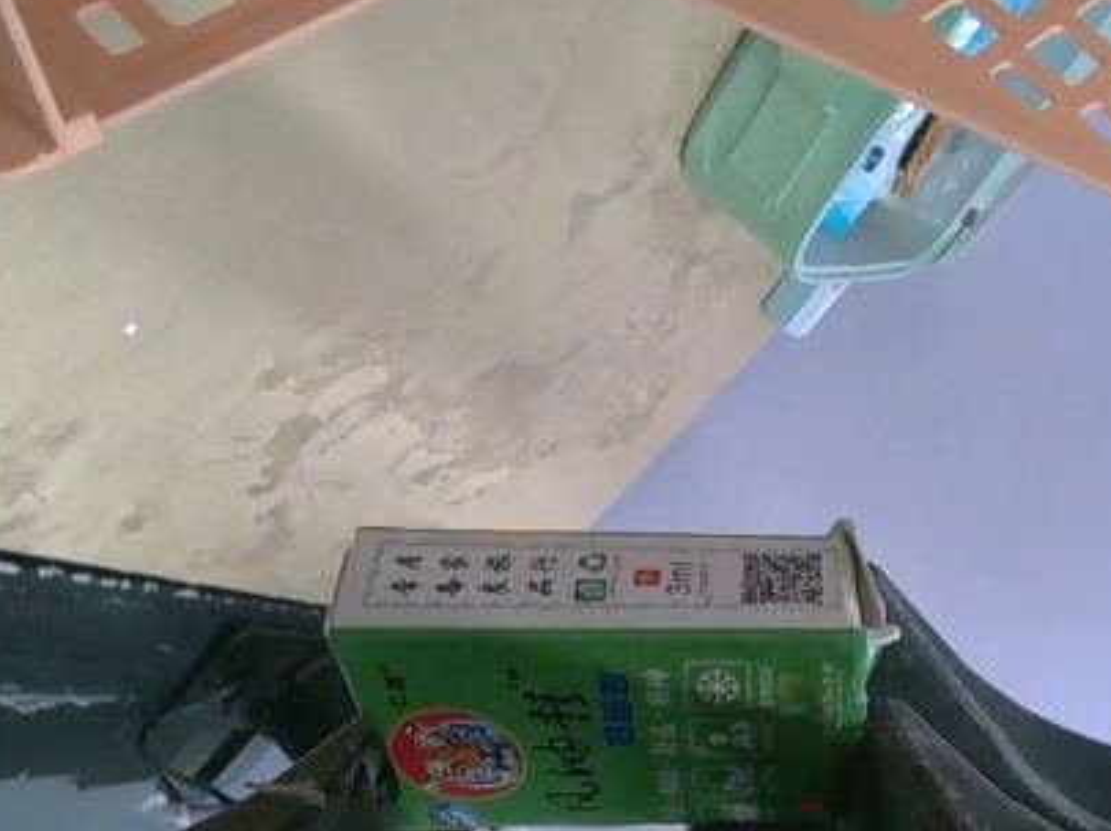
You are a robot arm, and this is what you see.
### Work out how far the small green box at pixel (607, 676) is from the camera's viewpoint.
Somewhere near 120 mm.

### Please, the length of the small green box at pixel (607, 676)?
53 mm, roughly.

